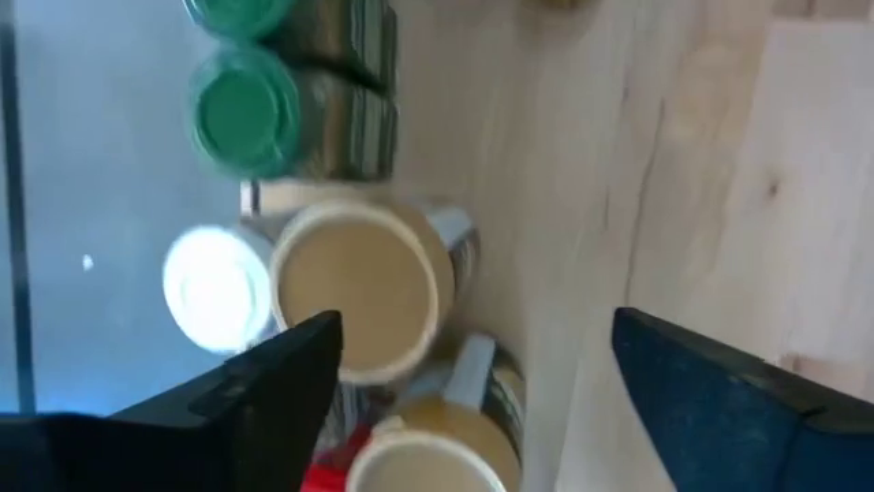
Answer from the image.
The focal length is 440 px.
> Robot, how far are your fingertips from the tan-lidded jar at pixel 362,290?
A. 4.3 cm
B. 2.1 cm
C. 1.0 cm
A. 4.3 cm
